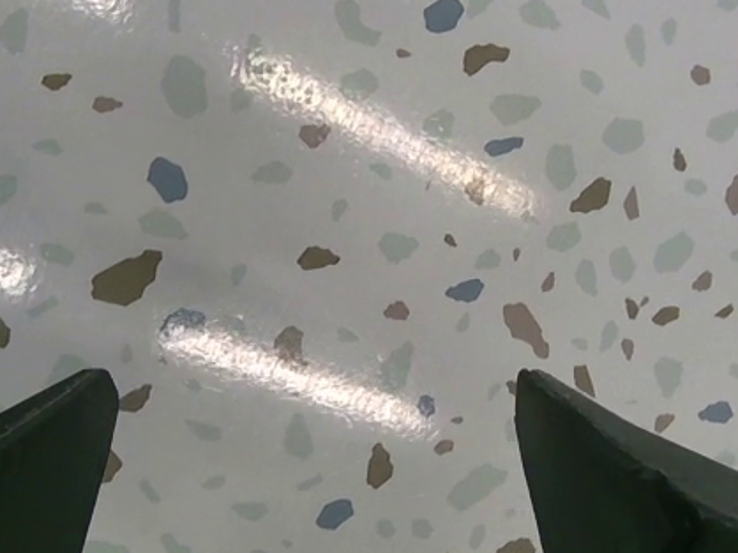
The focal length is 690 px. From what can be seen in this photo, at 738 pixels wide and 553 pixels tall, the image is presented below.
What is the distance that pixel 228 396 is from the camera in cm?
25.3

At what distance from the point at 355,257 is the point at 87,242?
0.308 feet

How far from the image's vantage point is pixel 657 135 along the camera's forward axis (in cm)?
28.5

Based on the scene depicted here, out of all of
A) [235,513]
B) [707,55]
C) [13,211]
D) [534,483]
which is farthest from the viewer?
[707,55]

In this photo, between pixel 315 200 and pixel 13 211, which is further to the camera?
pixel 315 200

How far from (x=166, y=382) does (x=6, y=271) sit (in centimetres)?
6.6

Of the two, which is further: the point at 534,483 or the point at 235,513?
the point at 235,513

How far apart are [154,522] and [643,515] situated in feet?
0.694

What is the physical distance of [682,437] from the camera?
323 mm

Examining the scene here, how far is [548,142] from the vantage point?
270 mm

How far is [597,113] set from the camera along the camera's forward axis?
274 millimetres

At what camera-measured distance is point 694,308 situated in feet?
1.015

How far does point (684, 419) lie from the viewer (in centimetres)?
32.1

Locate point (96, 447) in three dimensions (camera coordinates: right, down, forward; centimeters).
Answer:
(-5.4, 3.4, 13.5)

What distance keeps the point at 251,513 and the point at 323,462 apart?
0.111 feet

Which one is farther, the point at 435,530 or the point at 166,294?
the point at 435,530

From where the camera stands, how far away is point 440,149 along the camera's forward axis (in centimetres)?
25.7

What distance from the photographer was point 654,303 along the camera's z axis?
0.302 metres

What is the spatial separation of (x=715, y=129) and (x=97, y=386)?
26.8 cm

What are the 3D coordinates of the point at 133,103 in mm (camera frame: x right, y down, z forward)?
(-77, -57, 222)

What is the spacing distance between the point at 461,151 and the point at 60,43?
0.468 ft

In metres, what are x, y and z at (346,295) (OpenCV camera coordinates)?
(-0.008, 0.007, 0.259)

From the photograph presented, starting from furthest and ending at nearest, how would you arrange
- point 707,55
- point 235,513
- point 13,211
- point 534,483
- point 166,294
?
point 707,55
point 235,513
point 166,294
point 13,211
point 534,483
